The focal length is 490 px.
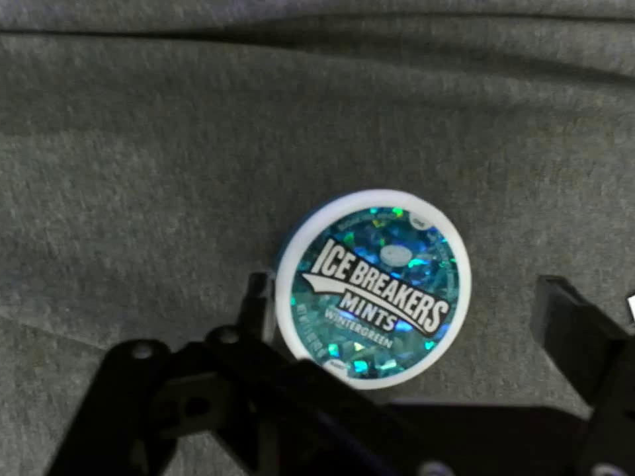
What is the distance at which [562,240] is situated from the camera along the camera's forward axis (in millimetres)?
229

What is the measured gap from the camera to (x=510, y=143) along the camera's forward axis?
0.22m

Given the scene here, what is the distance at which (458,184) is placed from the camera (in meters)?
0.21

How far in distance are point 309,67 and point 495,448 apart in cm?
13.8

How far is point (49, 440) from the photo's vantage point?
0.628ft

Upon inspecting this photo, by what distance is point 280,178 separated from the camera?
0.20m

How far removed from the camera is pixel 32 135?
173 mm

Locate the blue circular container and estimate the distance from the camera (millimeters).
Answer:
(371, 291), 193 millimeters

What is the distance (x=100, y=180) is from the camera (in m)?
0.18

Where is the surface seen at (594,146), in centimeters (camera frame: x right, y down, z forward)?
(12.7, -4.2, 22.3)

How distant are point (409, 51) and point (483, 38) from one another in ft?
0.10

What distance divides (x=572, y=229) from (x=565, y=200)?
0.01 meters

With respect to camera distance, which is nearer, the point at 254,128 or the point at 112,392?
the point at 112,392

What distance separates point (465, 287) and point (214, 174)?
112 millimetres

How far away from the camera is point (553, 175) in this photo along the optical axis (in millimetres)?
223

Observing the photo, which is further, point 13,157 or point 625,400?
point 13,157

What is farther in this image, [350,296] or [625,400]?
[350,296]

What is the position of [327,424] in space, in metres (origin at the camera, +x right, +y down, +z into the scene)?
(0.002, 0.032, 0.083)
